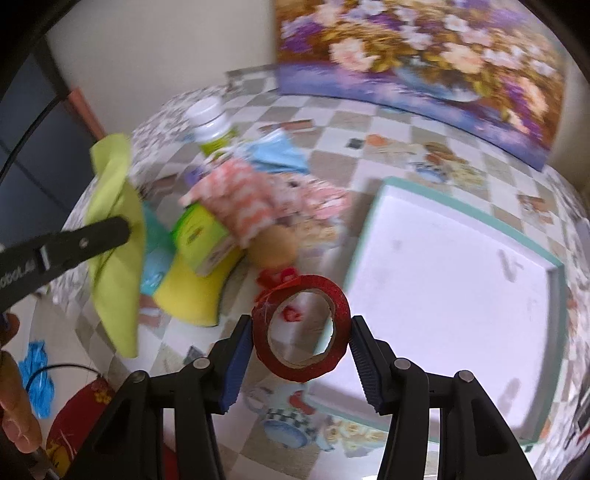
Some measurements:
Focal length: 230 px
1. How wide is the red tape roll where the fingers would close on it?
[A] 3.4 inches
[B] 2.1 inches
[B]
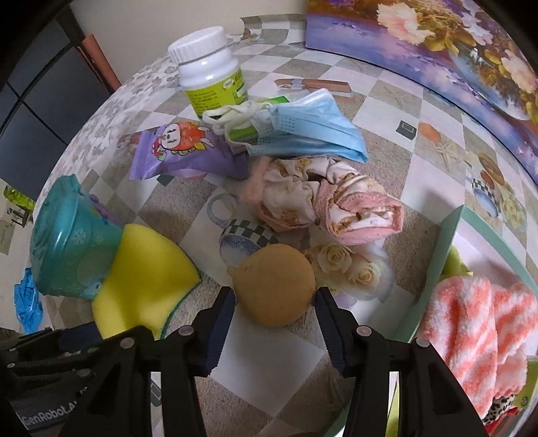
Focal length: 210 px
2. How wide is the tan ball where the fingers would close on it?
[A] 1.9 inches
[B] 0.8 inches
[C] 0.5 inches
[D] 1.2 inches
[A]
